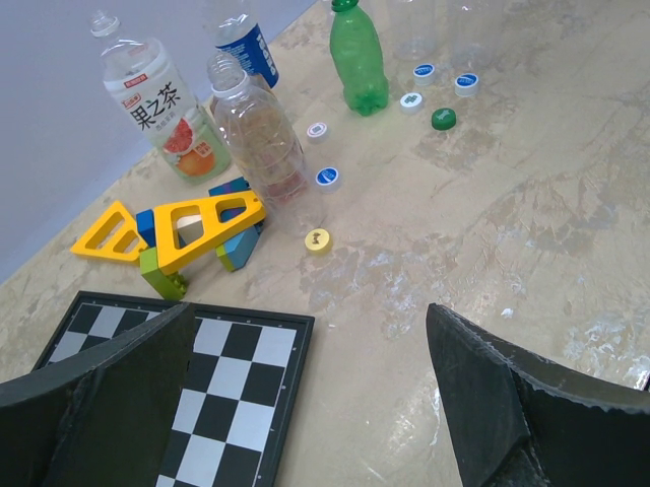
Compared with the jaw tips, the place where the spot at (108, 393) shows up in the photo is lower.
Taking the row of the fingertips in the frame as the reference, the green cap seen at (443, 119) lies above it.
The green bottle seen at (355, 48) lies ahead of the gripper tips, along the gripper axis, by 40.6 centimeters.
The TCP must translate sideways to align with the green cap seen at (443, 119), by 14.9 centimeters right.
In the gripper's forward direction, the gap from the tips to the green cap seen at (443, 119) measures 36.1 centimeters.
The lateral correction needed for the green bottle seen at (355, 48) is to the right.
